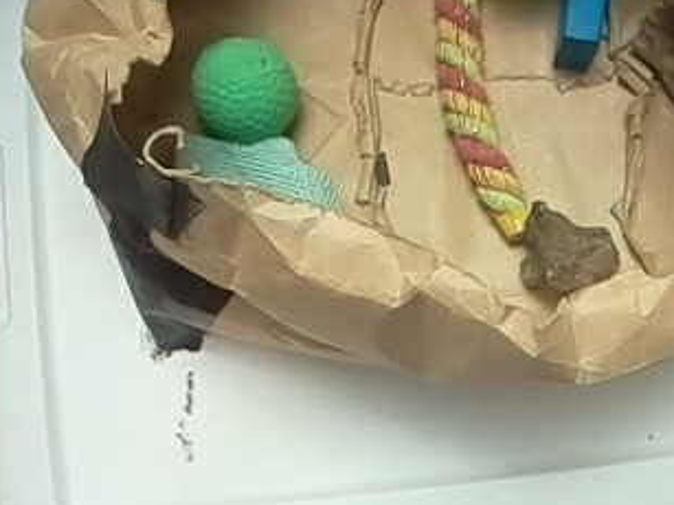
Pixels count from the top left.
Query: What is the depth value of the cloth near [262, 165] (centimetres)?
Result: It's 28.6 cm away.
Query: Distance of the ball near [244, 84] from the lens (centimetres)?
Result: Somewhere near 28.8 cm.
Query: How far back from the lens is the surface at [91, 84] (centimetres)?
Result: Roughly 21.4 cm.
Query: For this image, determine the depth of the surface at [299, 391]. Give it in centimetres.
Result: Looks like 29.8 cm.
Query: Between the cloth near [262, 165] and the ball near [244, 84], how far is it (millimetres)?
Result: About 31 mm apart.
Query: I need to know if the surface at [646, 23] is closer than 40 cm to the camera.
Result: Yes.
